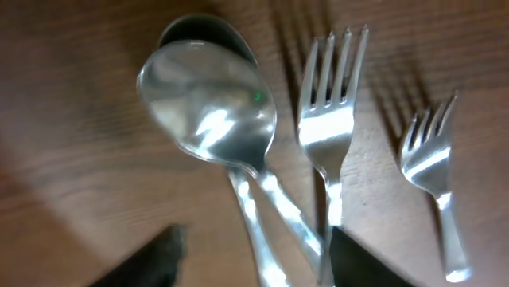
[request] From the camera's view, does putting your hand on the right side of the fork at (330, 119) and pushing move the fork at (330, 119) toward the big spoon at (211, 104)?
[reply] yes
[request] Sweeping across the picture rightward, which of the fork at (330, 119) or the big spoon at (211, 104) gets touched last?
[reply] the fork
